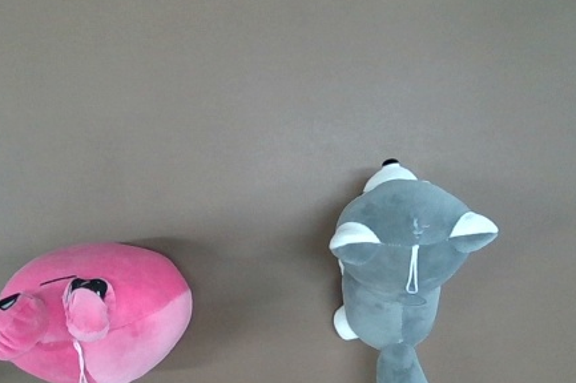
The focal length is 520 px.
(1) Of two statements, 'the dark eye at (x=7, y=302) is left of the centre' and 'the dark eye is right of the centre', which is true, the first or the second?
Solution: the first
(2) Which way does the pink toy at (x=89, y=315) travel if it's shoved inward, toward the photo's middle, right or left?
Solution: right
